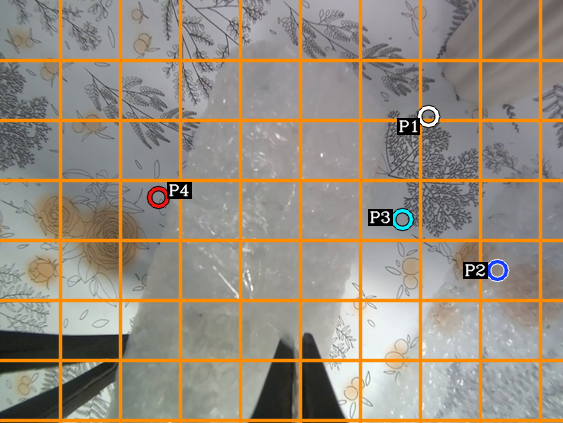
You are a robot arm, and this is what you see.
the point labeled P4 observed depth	17.2 centimeters
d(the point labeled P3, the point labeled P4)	16.9 centimeters
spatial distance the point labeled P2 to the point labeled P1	10.5 centimeters
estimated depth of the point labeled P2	14.9 centimeters
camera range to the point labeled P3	15.5 centimeters
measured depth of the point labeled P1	15.3 centimeters
